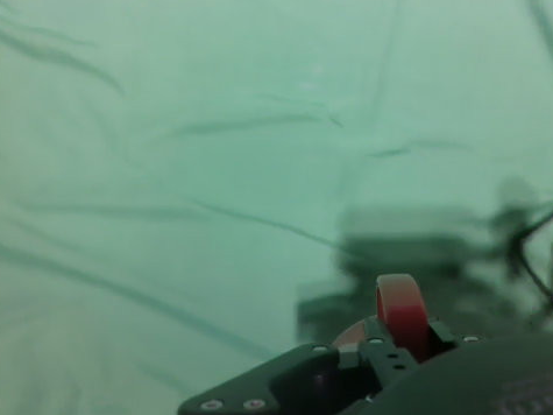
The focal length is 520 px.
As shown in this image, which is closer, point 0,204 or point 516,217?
point 516,217

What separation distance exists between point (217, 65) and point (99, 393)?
0.28m

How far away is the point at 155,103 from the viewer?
0.42m

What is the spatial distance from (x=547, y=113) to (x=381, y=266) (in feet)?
0.57

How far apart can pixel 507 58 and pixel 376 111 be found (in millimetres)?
106

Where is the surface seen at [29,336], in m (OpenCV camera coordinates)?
(-0.200, 0.105, 0.446)

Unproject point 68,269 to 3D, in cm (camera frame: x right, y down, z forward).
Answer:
(-16.7, 5.0, 43.9)

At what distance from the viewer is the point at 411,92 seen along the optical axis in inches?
15.80

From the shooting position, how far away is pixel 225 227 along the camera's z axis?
16.71 inches

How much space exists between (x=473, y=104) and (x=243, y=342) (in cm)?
26.2

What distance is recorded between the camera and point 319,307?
424mm

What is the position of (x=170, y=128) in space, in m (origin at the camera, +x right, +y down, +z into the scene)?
(-0.083, -0.062, 0.421)

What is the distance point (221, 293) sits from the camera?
43.0 cm

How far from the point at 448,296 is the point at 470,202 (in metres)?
0.08

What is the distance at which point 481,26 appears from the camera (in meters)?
0.39

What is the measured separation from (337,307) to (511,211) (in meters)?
0.16

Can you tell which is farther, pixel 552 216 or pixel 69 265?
pixel 69 265

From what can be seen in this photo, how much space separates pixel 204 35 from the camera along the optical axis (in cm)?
41.3

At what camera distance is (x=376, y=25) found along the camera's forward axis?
1.310 feet

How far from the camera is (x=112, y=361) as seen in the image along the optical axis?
1.450 ft

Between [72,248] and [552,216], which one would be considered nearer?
[552,216]
